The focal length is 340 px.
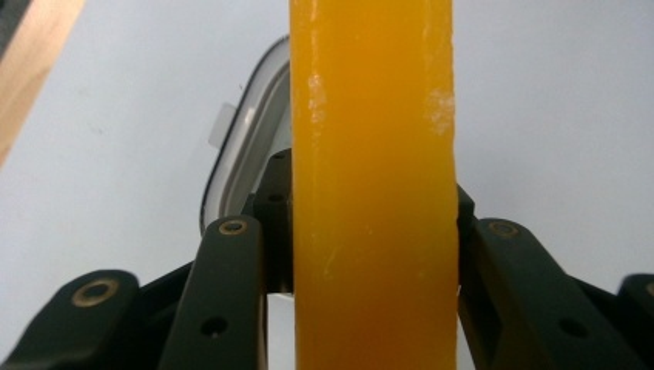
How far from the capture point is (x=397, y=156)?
0.230ft

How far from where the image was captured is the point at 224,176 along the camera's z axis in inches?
6.46

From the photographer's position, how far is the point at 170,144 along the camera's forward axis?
0.727 ft

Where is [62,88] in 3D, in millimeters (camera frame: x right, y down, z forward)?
(-185, -68, 232)

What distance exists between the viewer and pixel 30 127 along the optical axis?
0.760 ft

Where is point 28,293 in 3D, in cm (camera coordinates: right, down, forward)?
(-19.7, 7.2, 22.0)

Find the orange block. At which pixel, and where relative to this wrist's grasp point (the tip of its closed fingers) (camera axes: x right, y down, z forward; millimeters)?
(372,185), offset (0, -2, -42)

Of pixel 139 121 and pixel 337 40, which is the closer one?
pixel 337 40

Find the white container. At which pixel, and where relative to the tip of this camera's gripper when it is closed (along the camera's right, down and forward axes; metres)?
(244, 145), offset (-0.053, -0.023, 0.065)

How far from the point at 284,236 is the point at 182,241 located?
0.513ft

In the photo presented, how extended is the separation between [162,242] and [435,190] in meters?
0.197

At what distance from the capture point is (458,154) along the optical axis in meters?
0.204

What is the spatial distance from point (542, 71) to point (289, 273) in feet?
0.675

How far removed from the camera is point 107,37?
233 millimetres

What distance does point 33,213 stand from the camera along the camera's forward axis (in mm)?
225

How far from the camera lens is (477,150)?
0.203 meters

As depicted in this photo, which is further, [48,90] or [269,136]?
[48,90]

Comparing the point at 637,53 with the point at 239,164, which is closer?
the point at 239,164

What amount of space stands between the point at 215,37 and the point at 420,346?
22.6 centimetres
